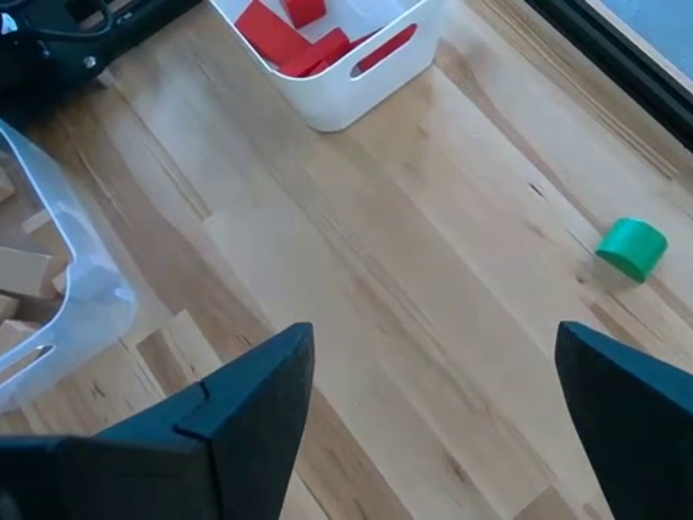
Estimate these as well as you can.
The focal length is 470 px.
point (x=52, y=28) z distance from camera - 39.8 centimetres.
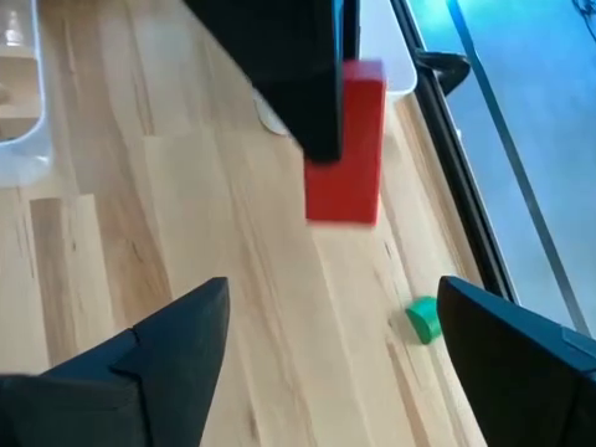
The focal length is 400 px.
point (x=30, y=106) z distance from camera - 29.7 centimetres.
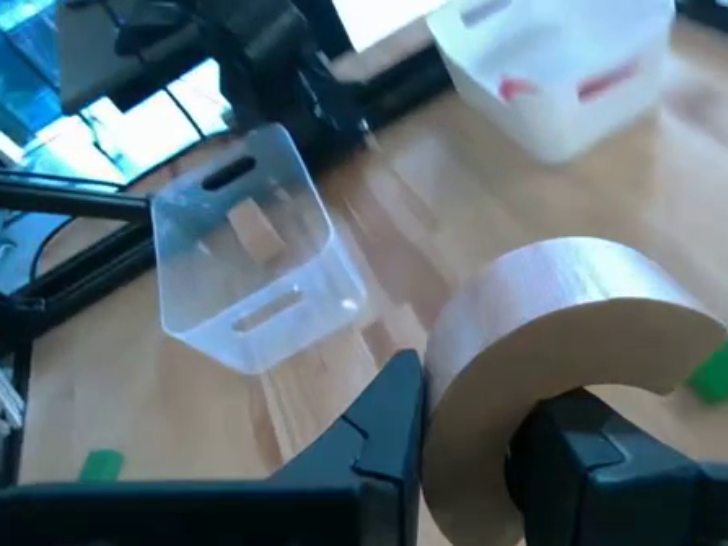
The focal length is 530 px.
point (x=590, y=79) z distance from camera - 37.9 centimetres.
